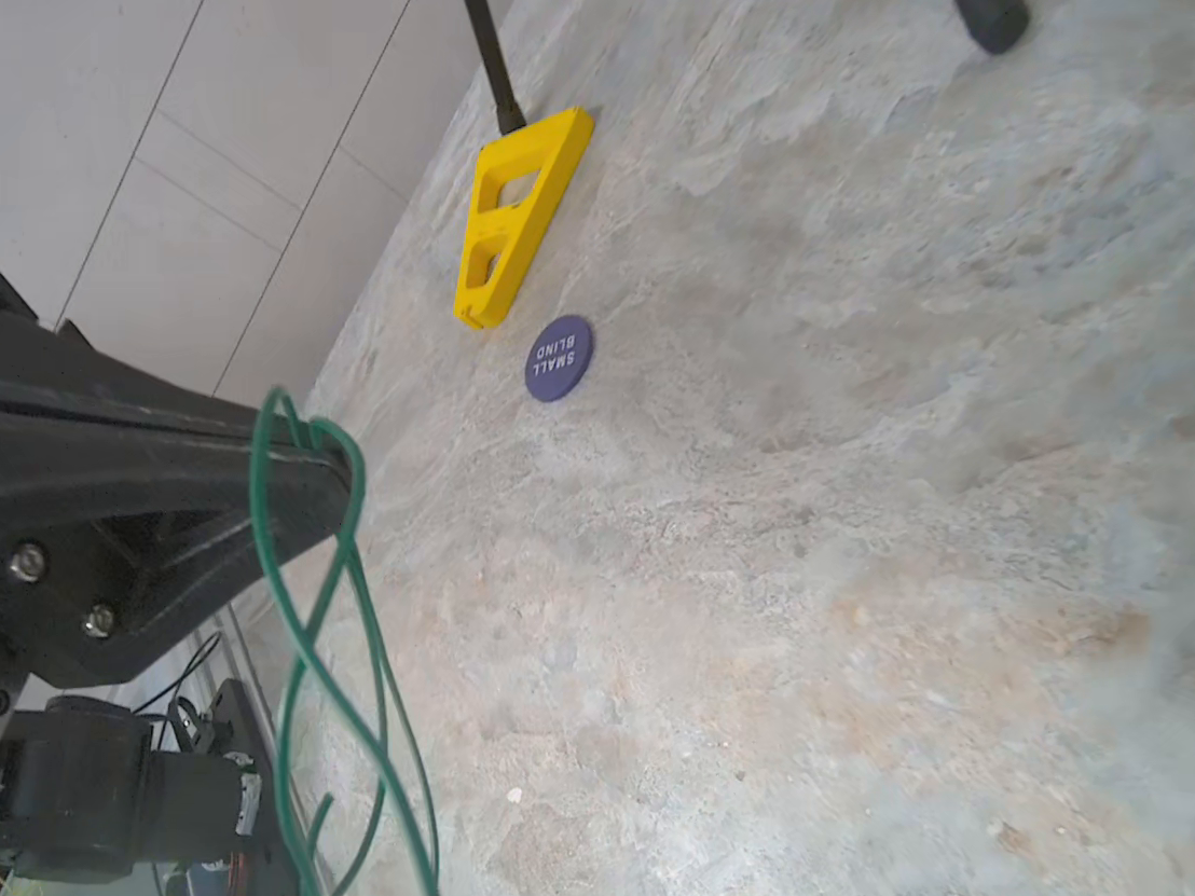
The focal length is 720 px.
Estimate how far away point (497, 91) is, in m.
0.478
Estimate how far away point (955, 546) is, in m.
0.247
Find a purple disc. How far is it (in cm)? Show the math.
Location: (561, 352)
Endpoints: (538, 399), (578, 318)
Apparent size = √((578 − 538)² + (399 − 318)²) = 90 px
Real size ≈ 4.9 cm
Distance = focal length × real size / apparent size = 720 × 4.9 / 90 = 39.2 cm
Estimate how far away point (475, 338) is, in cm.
49.0
